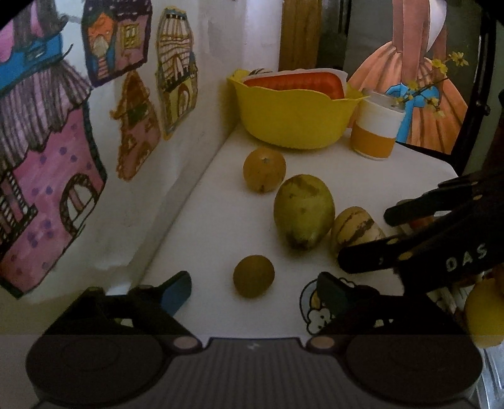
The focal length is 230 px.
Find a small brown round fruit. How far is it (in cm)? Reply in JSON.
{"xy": [254, 276], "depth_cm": 14.9}
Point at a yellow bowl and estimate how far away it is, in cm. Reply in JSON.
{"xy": [293, 116], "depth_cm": 27.0}
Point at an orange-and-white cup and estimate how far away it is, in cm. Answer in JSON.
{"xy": [375, 129], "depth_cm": 31.1}
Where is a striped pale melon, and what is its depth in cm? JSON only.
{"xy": [356, 229], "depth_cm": 15.7}
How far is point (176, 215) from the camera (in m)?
0.215
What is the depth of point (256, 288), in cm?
14.8
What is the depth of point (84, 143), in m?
0.076
